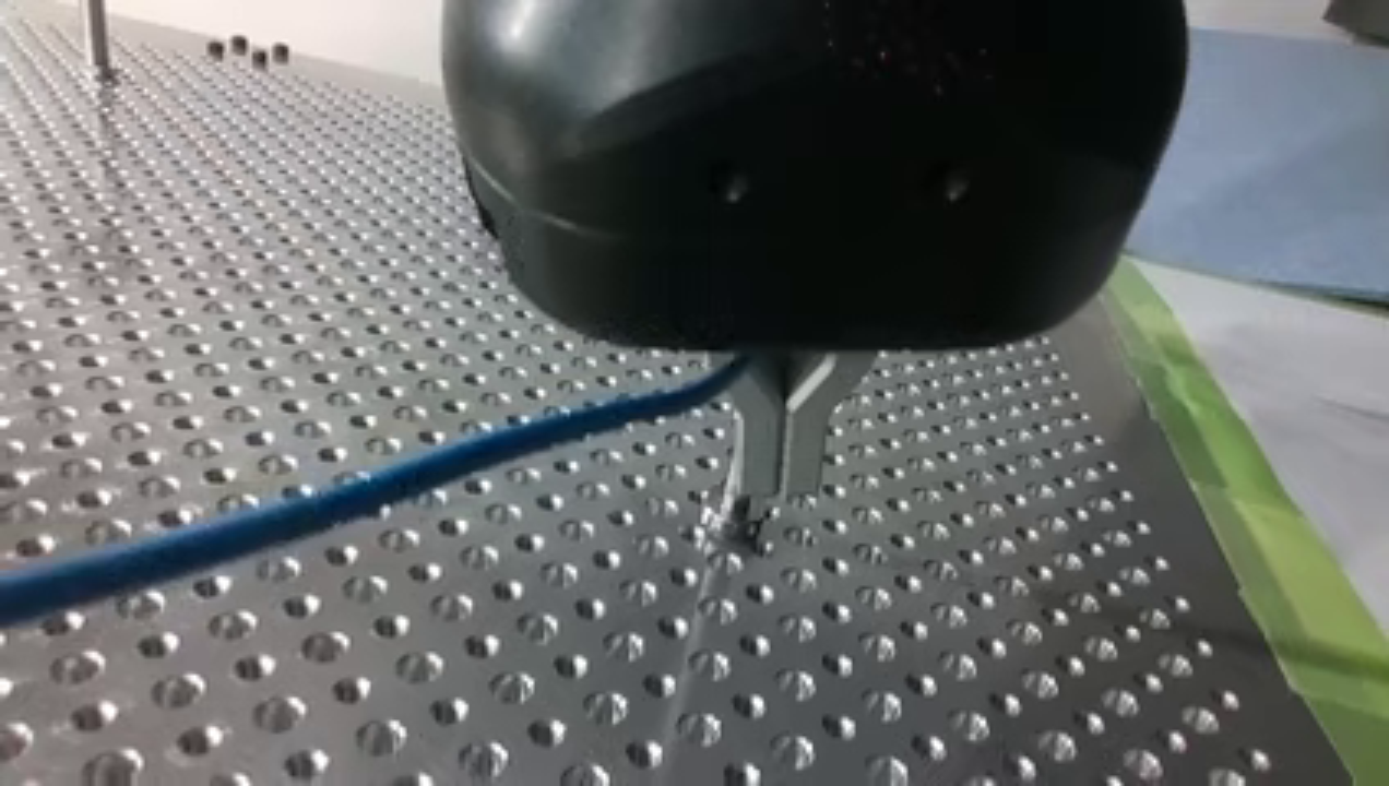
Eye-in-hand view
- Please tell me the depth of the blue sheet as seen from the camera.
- Roughly 804 mm.
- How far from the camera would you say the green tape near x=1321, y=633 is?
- Approximately 288 mm.
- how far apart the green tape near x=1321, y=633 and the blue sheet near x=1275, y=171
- They're about 645 mm apart.
